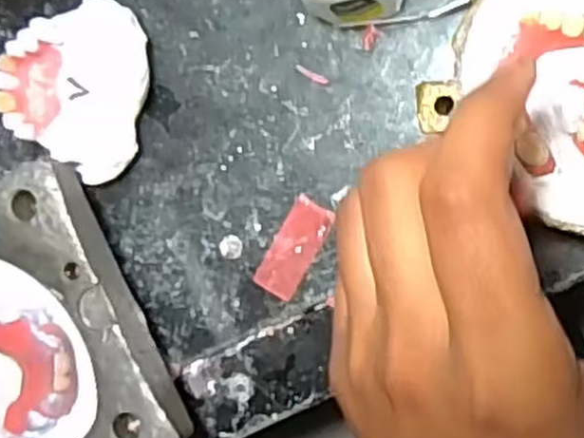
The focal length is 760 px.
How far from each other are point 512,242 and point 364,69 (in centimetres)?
14.6

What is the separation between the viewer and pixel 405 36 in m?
0.289

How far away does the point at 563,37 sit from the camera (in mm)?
238

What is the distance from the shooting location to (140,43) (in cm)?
30.9

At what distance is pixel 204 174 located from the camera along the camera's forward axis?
31.8 cm

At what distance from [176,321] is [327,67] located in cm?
11.9

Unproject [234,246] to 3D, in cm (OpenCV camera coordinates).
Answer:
(-2.1, 1.1, 31.4)

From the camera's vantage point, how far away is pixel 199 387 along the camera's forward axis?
0.323m

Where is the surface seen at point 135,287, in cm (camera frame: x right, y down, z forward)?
(-6.1, 2.7, 32.7)

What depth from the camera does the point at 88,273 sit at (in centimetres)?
28.9

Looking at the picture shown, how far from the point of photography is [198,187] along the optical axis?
319 mm

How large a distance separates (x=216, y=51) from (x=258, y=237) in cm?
7.6

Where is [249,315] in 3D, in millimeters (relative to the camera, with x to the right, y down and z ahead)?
(-15, 39, 314)

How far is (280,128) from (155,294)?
3.36 inches

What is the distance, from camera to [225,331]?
318mm

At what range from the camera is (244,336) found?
317 mm

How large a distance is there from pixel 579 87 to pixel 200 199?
6.17 inches
